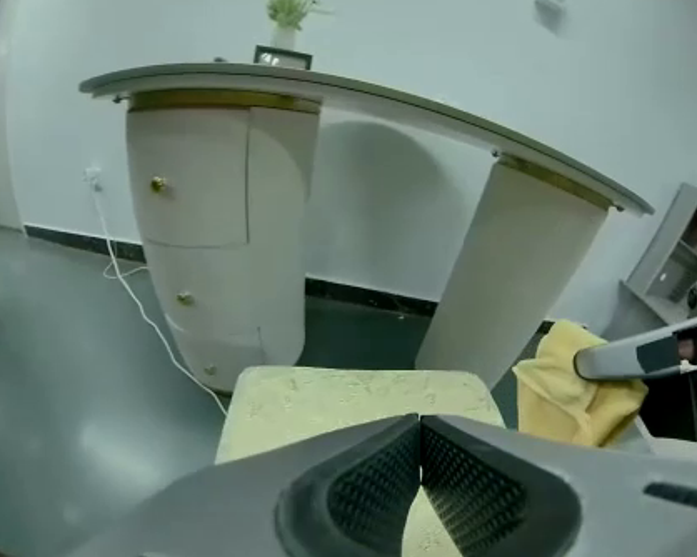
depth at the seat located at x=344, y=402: 0.278 meters
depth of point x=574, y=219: 0.336 meters
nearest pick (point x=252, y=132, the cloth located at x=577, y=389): the cloth located at x=577, y=389
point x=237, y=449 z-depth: 0.224 meters
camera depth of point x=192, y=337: 0.563 meters
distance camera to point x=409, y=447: 0.086 meters
